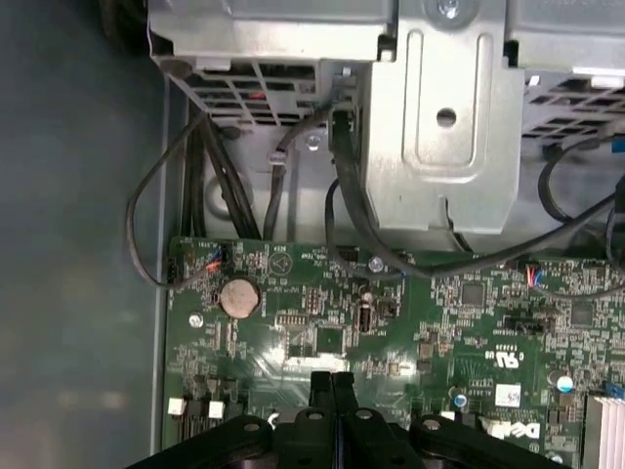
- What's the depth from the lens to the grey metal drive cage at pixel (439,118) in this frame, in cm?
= 12.3
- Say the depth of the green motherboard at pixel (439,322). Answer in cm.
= 20.5
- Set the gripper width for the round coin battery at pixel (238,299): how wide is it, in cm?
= 2.1
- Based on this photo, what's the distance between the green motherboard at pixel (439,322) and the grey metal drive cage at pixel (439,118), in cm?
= 11.9
